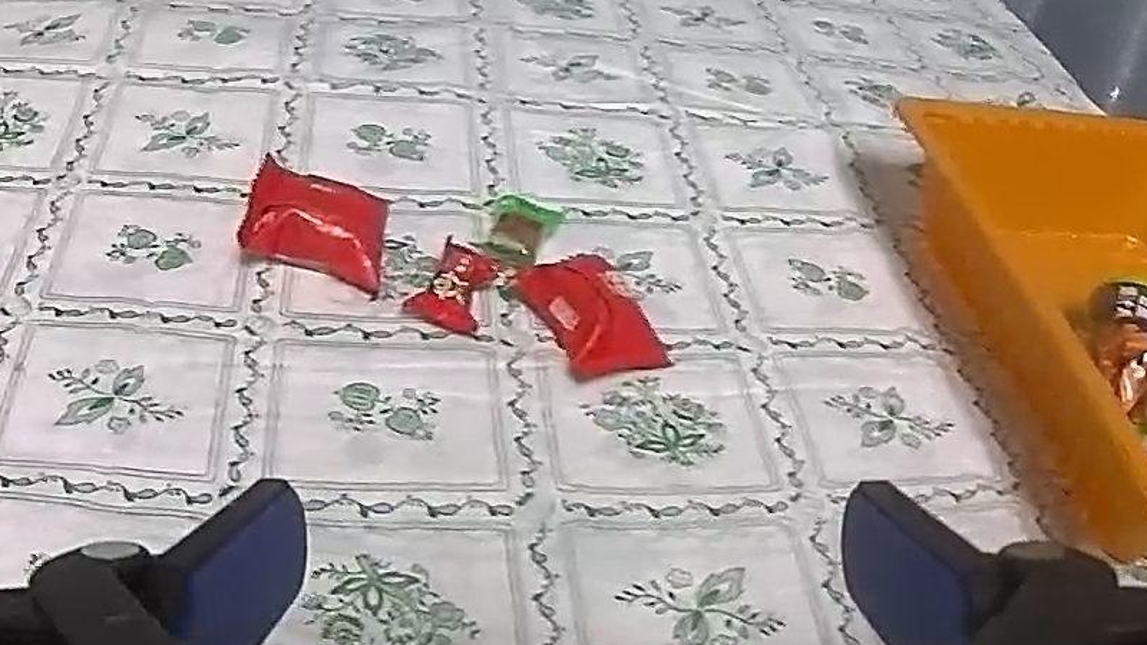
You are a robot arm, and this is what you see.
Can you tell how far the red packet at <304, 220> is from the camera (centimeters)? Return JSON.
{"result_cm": 42.6}
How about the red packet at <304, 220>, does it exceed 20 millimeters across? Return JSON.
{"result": true}
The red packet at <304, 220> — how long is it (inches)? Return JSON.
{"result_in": 2.3}
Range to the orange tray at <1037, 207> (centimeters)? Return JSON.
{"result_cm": 54.8}
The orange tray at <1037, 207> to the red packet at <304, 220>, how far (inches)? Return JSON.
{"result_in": 15.0}
